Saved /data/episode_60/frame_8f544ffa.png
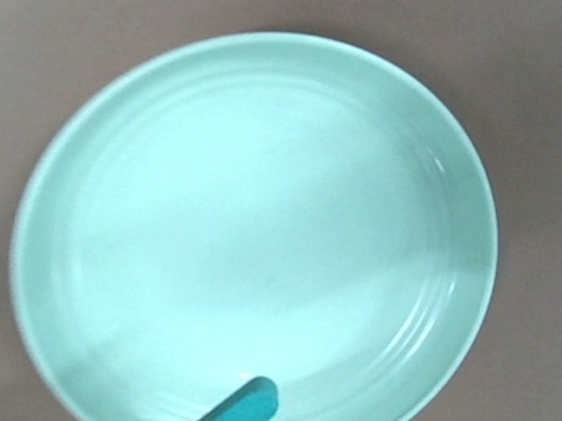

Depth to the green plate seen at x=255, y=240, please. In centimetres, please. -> About 27.3 centimeters.
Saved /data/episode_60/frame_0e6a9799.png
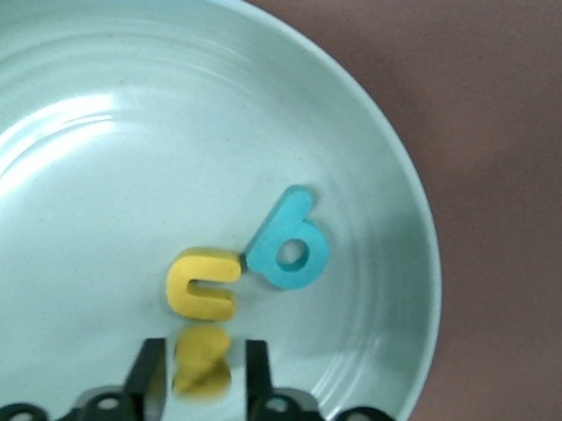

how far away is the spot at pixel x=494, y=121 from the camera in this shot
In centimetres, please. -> About 16.2 centimeters.
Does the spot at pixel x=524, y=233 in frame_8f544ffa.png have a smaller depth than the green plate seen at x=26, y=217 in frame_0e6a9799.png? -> No.
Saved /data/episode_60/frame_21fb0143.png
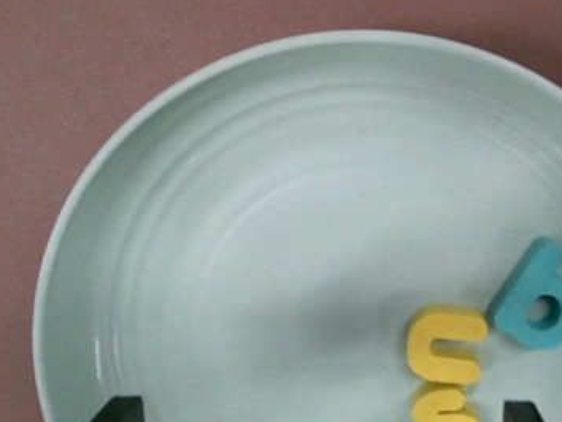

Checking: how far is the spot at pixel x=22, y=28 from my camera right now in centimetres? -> About 20.6 centimeters.
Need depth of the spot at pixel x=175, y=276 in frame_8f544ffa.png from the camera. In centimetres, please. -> About 27.2 centimeters.
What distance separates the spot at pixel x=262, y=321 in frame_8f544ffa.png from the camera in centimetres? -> About 28.5 centimeters.
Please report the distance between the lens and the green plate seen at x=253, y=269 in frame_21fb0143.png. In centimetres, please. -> About 20.4 centimeters.
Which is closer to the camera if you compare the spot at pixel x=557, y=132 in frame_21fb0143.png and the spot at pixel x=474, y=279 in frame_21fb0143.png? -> The spot at pixel x=557, y=132 in frame_21fb0143.png.
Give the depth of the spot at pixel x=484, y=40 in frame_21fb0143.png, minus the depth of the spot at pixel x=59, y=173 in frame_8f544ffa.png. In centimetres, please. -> -5.8 centimeters.
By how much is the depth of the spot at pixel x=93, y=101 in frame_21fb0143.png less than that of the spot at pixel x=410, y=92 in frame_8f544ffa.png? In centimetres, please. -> 3.6 centimeters.
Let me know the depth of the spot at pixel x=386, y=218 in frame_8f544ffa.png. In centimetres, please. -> About 27.8 centimeters.
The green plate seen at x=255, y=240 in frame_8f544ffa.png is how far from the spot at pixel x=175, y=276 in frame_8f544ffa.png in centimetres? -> About 3.9 centimeters.
